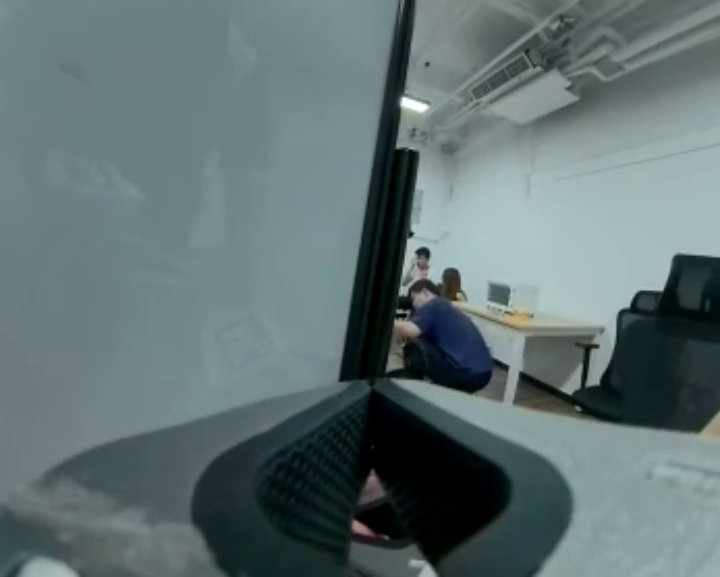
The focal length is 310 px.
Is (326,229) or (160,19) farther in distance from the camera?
(326,229)

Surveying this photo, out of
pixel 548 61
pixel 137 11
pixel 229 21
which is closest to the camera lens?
pixel 137 11

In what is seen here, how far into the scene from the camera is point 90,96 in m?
0.091

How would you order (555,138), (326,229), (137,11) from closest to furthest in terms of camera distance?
(137,11) → (326,229) → (555,138)

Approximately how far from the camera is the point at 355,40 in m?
0.182

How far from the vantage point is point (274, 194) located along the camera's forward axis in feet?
0.562

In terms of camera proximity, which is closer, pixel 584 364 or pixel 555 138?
pixel 584 364

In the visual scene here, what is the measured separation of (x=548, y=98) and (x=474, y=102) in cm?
89.1

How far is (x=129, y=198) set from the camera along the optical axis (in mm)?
118

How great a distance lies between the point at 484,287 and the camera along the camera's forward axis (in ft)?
12.703

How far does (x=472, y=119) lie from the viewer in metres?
4.074

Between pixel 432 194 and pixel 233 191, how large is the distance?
15.224 ft

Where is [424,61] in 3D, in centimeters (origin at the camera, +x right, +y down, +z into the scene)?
(75.1, -255.1, 294.6)

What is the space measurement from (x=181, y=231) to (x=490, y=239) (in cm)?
406.6

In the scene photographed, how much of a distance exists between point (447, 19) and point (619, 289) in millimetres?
2875

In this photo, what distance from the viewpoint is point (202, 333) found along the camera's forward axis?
0.528 feet

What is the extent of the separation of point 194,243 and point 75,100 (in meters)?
0.085

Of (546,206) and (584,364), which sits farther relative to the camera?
(546,206)

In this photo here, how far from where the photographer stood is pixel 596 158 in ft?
7.649

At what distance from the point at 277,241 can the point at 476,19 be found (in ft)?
10.879

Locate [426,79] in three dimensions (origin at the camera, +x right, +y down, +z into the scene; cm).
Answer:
(84.5, -255.6, 330.8)

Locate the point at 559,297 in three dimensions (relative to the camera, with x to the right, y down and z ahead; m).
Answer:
(1.906, 0.150, 2.785)

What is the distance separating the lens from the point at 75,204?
0.102 metres
